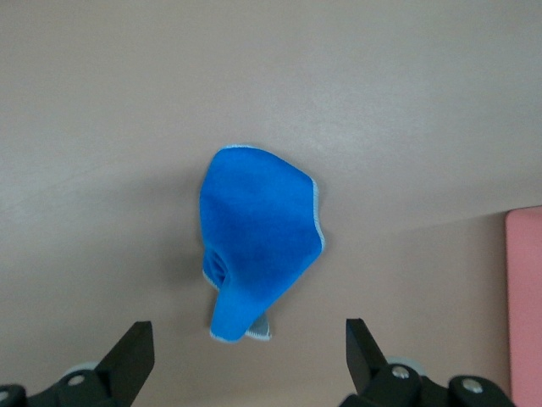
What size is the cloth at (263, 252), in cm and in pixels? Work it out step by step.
True span ≈ 23.3 cm
Opposite edges: (257, 149), (268, 336)
Span in the image = √((268 − 257)² + (336 − 149)²) = 187 px
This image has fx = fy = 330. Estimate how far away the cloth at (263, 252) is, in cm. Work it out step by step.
Depth = focal length × true span / span in the image = 330 × 23.3 / 187 = 41.1 cm
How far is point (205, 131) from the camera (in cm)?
38.3
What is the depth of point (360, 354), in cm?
12.3
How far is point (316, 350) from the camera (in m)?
0.420
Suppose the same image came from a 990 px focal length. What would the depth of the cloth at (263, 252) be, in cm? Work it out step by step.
Depth = focal length × true span / span in the image = 990 × 23.3 / 187 = 123.4 cm
